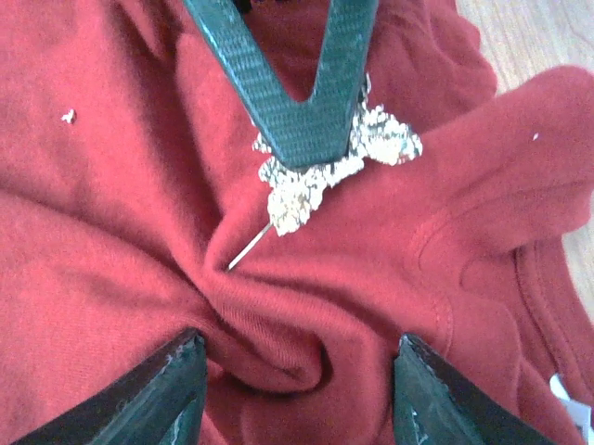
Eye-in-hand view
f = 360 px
Input: Depth-wise, how much farther is pixel (183, 256) than pixel (374, 376)? Answer in millimetres. Answer in a sentence.
Output: That's about 21mm.
Input: Depth-wise, how much farther is pixel (414, 277) than pixel (415, 358)? Answer in millimetres. Answer in a sentence.
Output: That's about 34mm.
Input: Depth-wise, how much farther is pixel (66, 32) than pixel (32, 290)? Answer in millimetres. Answer in a sentence.
Output: That's about 28mm.
Input: Now find how far pixel (32, 290) is from pixel (374, 376). Answer in millimetres. Answer in a sentence.
Output: My estimate is 104mm.
Input: Report the depth value at pixel (467, 367). Answer in millimetres. Answer in a sentence.
Output: It's 99mm away.
Input: Now find how far pixel (183, 256) is from pixel (467, 367). Answer in millimetres. Tell me briefly.
Output: Straight line: 89mm.
